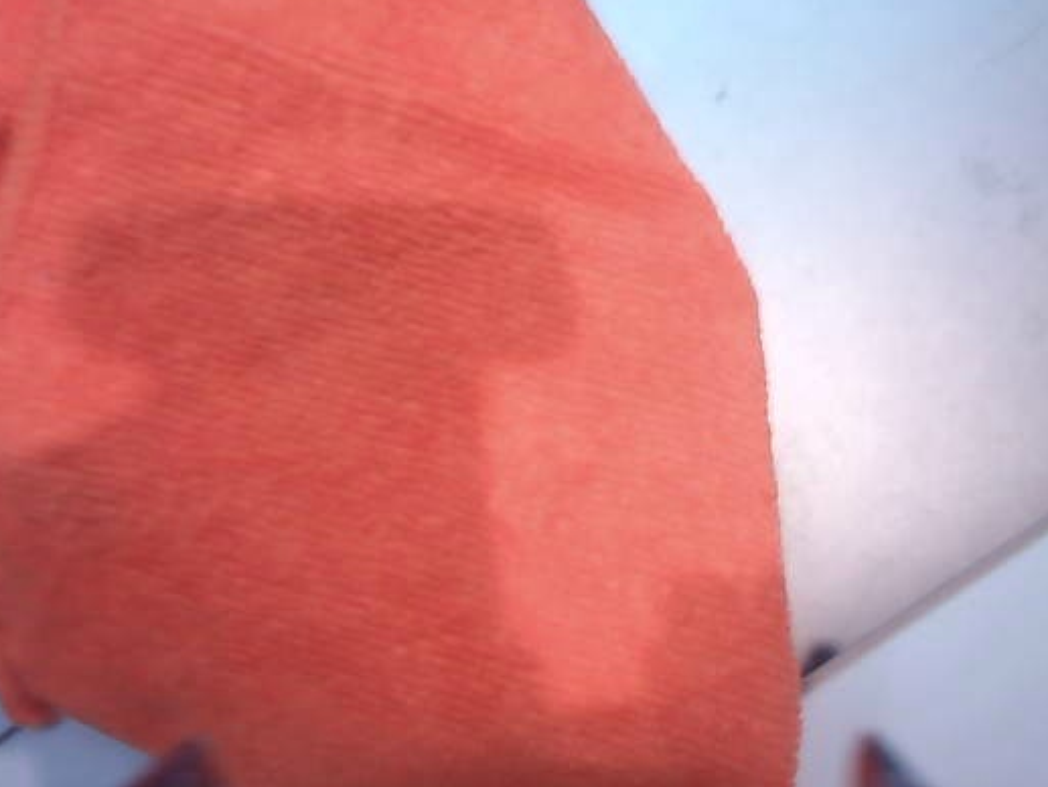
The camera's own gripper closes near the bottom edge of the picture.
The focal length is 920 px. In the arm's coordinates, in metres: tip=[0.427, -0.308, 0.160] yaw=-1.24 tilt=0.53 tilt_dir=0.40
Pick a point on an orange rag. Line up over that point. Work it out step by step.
Orange rag: pixel (365, 471)
Going straight down, the gripper lands at: (576, 637)
Error right in the picture ≈ -0.037 m
Error up in the picture ≈ 0.027 m
Picture right, in the arm's axes = (cos(yaw), sin(yaw)) = (cos(-1.24), sin(-1.24)) = (0.325, -0.946)
Picture up, in the arm's axes = (-sin(yaw), cos(yaw)) = (0.946, 0.325)
Move = error right * picture right + error up * picture up = -0.037 * (0.325, -0.946) + 0.027 * (0.946, 0.325) = (0.014, 0.044) m
New position = tip + move = (0.427, -0.308) + (0.014, 0.044) = (0.441, -0.264) m
Distance to move = sqrt(0.014^2 + 0.044^2) = 0.046 m
Lined up already (within 0.02 m)? 0.046 >= 0.02, so no
